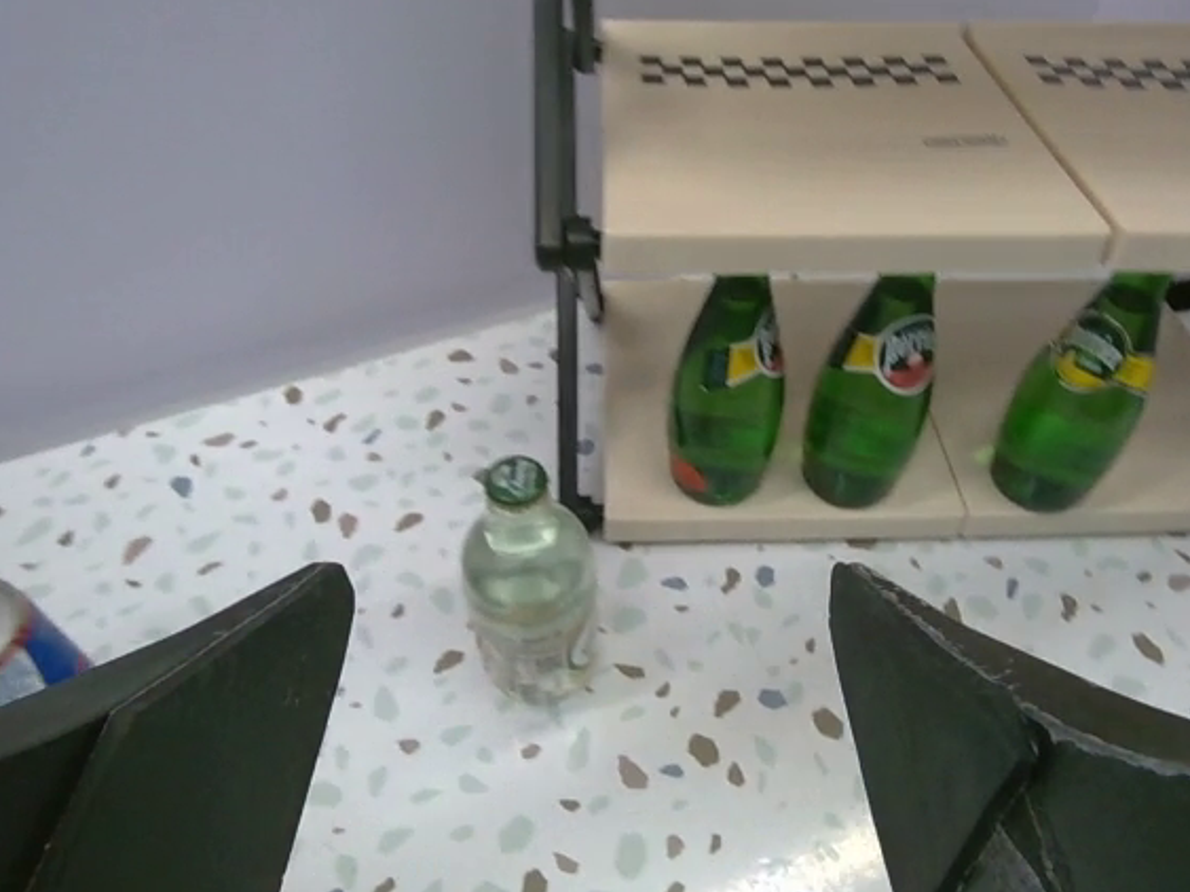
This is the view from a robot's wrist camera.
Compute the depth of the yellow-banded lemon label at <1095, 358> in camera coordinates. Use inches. 17 inches
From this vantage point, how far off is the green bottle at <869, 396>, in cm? 45 centimetres
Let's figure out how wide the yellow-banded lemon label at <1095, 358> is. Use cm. 4 centimetres
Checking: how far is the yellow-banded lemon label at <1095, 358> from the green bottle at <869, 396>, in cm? 12 centimetres
